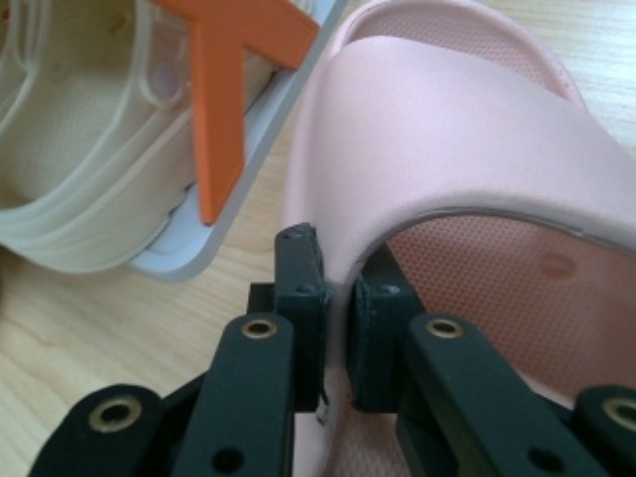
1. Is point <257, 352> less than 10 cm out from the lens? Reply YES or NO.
YES.
